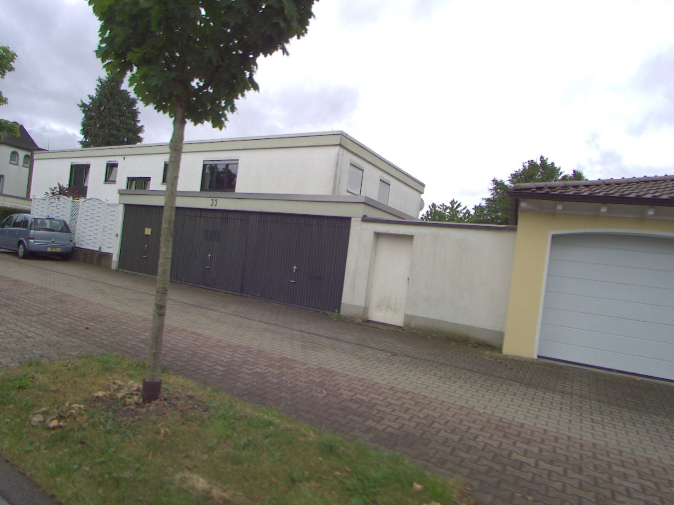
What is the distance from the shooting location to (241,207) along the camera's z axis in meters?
12.1

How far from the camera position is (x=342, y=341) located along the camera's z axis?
7310 millimetres

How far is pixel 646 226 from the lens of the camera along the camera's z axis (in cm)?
723

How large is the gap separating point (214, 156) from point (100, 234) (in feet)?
24.5

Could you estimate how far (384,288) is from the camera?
999cm

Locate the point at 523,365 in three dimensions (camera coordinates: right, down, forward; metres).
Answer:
(3.02, 1.78, 7.11)

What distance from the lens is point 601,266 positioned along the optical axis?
7674mm

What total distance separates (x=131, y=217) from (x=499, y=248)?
39.8 ft

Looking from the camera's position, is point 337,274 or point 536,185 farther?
point 337,274

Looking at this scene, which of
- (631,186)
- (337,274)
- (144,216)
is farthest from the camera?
(144,216)

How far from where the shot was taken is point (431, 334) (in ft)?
29.9

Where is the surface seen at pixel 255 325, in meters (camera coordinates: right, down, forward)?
(-1.53, 1.32, 7.99)

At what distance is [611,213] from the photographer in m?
7.38

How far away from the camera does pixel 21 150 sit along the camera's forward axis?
41844 millimetres

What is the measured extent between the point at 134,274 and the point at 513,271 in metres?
12.0

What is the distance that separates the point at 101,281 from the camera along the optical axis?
11587 mm

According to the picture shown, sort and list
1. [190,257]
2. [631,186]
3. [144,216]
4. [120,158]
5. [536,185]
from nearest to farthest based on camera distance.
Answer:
[536,185], [631,186], [190,257], [144,216], [120,158]

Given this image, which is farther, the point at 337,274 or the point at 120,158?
the point at 120,158

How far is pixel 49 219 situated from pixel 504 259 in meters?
15.7

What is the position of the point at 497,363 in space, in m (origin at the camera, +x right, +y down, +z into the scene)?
(2.63, 1.76, 7.16)

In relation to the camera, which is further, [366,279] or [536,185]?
[366,279]

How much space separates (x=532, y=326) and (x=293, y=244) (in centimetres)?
594

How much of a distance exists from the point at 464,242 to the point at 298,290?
425 centimetres
